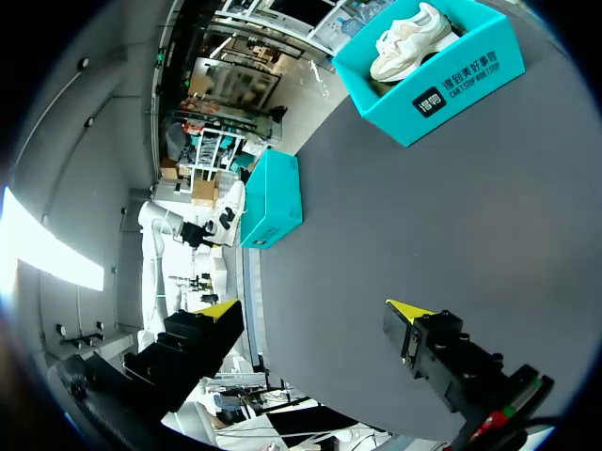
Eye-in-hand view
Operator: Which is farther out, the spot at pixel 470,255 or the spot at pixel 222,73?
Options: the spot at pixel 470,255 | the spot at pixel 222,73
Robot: the spot at pixel 222,73
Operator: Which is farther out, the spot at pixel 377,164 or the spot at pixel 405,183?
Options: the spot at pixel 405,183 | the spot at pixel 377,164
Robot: the spot at pixel 377,164
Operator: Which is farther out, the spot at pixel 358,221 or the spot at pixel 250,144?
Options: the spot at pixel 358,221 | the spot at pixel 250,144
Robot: the spot at pixel 250,144
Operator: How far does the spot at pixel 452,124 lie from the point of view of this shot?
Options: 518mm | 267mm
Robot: 267mm
